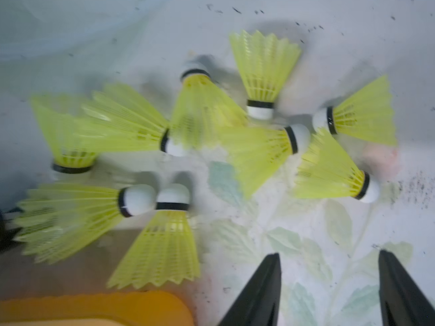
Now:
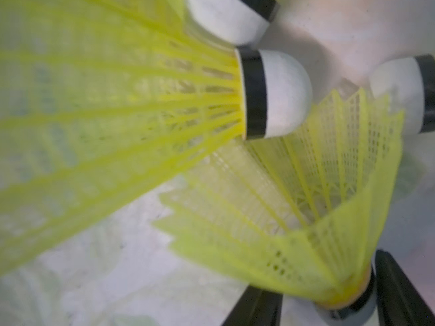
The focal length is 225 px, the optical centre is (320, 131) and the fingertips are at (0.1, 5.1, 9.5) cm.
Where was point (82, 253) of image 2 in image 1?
[246, 214]
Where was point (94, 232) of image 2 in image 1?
[247, 204]
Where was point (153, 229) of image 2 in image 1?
[264, 191]
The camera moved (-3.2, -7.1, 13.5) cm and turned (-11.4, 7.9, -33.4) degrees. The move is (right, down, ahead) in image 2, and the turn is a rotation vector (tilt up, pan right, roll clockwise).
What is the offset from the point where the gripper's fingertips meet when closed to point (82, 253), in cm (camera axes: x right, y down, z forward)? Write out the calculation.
Same point in image 1: (246, 214)
Lens distortion: small
Without the rotation = (246, 214) rotated by (11.4, -7.9, 33.4) degrees = (192, 108)
Shift in y = 108 − 253 = -145 px
Pixels from centre = 108 − 131 = -23 px
Depth = (focal length × move down − pixels from centre × move ahead) ÷ shift = (225 × (-7.1) − (-23) × 13.5) ÷ (-145) = (-1597.5 − (-310.5)) ÷ (-145) = -1287 ÷ (-145) = 8.9 cm
Right of the camera ≈ -9.5 cm
Down from the camera ≈ 4.5 cm
From the fingertips = (right, down, depth) − fingertips = (-9.5, 4.5, 8.9) − (0.1, 5.1, 9.5) = (-9.6, -0.6, -0.6) cm
Between the fingers? no
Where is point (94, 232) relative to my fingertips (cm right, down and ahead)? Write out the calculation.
Same point in image 1: (247, 204)
Lens distortion: small
Without the rotation = (247, 204) rotated by (11.4, -7.9, 33.4) degrees = (198, 100)
Shift in y = 100 − 232 = -132 px
Pixels from centre = 100 − 131 = -31 px
Depth = (focal length × move down − pixels from centre × move ahead) ÷ shift = (225 × (-7.1) − (-31) × 13.5) ÷ (-132) = (-1597.5 − (-418.5)) ÷ (-132) = -1179 ÷ (-132) = 8.9 cm
Right of the camera ≈ -9.0 cm
Down from the camera ≈ 3.8 cm
From the fingertips = (right, down, depth) − fingertips = (-9.0, 3.8, 8.9) − (0.1, 5.1, 9.5) = (-9.1, -1.3, -0.6) cm
Between the fingers? no
